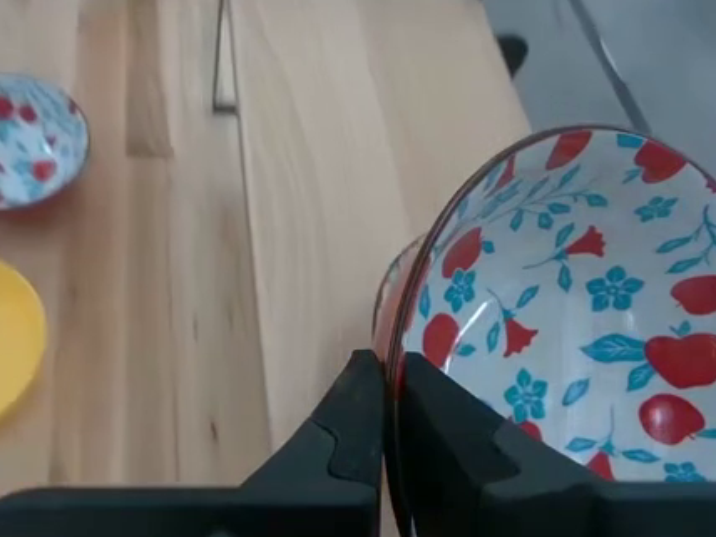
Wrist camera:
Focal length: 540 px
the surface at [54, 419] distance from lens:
34.1cm
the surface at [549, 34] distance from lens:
221.7cm
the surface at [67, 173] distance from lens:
39.9cm
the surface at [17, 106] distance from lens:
40.1cm
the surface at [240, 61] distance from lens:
33.3cm
